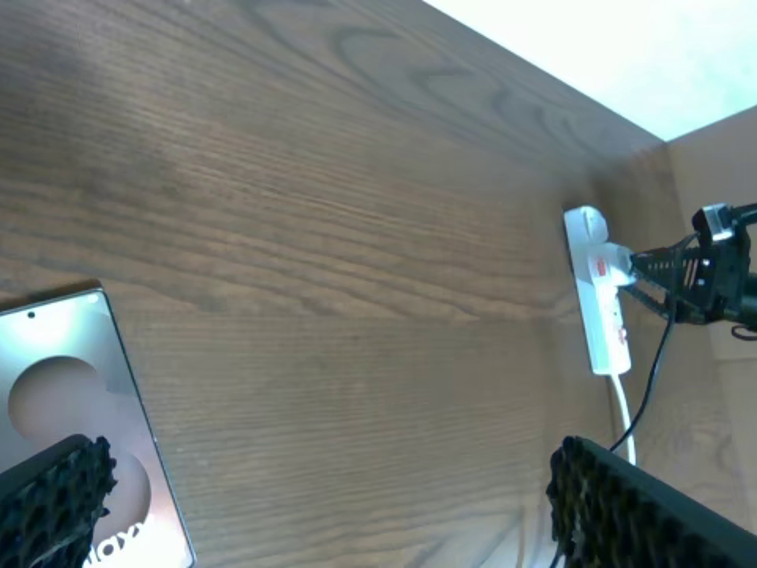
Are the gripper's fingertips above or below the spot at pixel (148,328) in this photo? below
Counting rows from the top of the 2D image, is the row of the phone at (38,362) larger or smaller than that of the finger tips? smaller
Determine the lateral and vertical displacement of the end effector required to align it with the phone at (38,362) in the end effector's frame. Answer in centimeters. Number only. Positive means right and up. (-14.7, -7.6)
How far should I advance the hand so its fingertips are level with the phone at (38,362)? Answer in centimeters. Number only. 14.1
